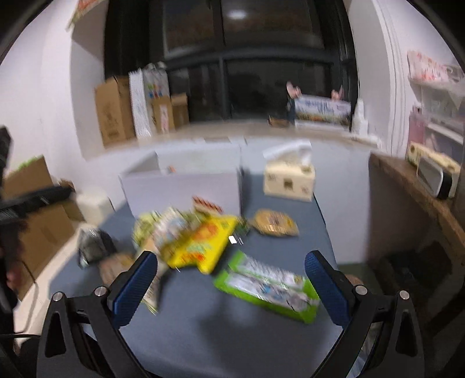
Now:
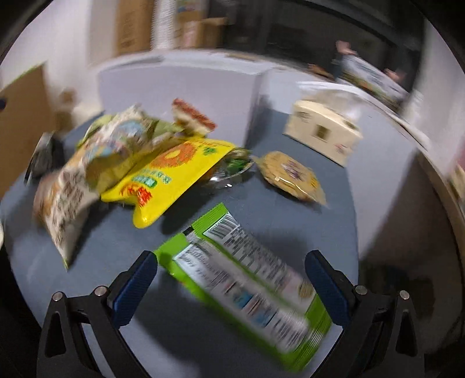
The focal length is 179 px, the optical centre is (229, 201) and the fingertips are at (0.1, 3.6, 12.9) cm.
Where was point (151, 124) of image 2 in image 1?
[188, 218]
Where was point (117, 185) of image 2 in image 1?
[175, 256]
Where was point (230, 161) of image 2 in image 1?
[238, 228]
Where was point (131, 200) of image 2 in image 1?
[193, 263]
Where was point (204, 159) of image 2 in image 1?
[225, 231]
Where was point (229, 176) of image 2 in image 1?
[240, 237]
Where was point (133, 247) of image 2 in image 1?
[198, 287]
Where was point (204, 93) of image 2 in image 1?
[207, 187]
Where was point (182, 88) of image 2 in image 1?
[192, 187]
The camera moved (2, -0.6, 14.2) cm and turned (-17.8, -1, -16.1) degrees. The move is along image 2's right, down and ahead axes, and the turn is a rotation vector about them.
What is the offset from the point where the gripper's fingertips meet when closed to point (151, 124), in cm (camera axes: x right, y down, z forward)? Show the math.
Same point in image 1: (188, 218)
Lens distortion: too large to triangulate
Depth ~ 15.0 cm
Right of the camera ~ -7.5 cm
Down from the camera ~ -7.4 cm
From the fingertips = (right, down, depth) - fingertips = (-7.5, -7.4, 15.0) - (0.1, 3.6, 12.9) = (-7.6, -11.0, 2.1) cm
Would the fingertips close on that exact spot? no
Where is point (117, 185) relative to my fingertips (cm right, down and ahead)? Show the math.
Same point in image 1: (175, 256)
Lens distortion: too large to triangulate
Depth ~ 14.8 cm
Right of the camera ~ -10.7 cm
Down from the camera ~ -1.5 cm
From the fingertips = (right, down, depth) - fingertips = (-10.7, -1.5, 14.8) - (0.1, 3.6, 12.9) = (-10.8, -5.1, 1.9) cm
Would the fingertips close on that exact spot? no
